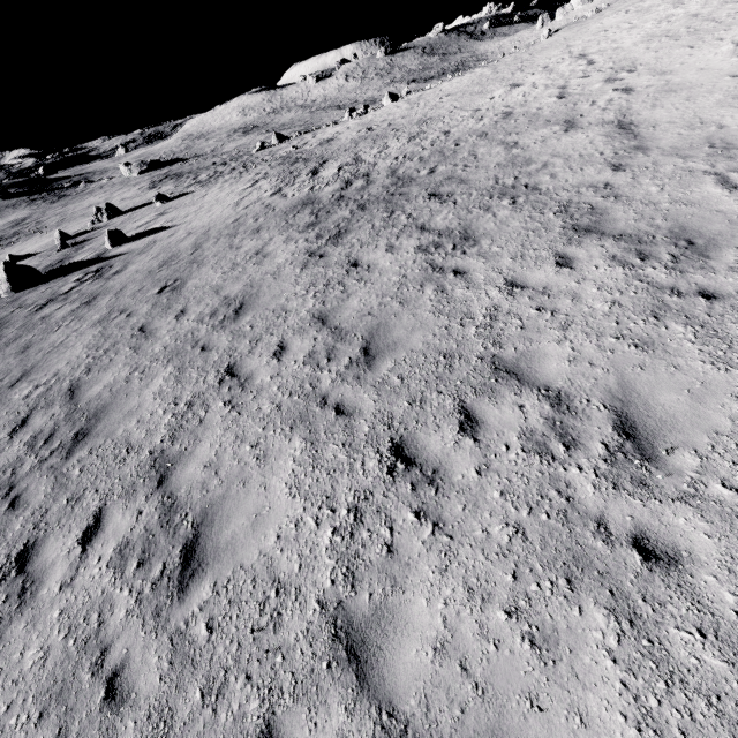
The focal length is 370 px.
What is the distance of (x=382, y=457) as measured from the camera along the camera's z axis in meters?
5.16

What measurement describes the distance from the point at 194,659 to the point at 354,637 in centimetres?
183

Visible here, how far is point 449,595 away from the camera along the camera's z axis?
12.6 feet

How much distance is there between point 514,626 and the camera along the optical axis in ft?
11.6

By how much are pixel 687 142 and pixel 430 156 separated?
840cm

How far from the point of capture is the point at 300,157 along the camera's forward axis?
25328mm

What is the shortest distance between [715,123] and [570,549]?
1140 cm

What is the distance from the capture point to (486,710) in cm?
320

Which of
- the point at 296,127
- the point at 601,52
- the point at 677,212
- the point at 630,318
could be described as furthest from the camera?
the point at 296,127

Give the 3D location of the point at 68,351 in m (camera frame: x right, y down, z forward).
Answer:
(-7.99, -0.48, 9.81)

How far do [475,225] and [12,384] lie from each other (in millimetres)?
12228

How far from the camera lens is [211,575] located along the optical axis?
463cm

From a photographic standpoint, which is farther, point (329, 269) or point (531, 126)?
point (531, 126)

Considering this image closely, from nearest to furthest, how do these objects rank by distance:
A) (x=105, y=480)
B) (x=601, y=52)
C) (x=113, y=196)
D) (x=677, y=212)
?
1. (x=105, y=480)
2. (x=677, y=212)
3. (x=601, y=52)
4. (x=113, y=196)

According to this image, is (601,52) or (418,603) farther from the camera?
(601,52)

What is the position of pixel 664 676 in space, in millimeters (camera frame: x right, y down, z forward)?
(2444, 2539, 3049)

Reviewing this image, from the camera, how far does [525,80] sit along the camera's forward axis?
19.2m

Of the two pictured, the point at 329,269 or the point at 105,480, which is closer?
the point at 105,480

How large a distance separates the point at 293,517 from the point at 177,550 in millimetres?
1667

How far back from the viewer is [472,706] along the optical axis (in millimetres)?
3238

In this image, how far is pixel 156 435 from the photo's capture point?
6.64 metres

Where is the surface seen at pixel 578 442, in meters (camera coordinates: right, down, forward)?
(2.62, 0.92, 4.61)

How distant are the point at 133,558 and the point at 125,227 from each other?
23607mm
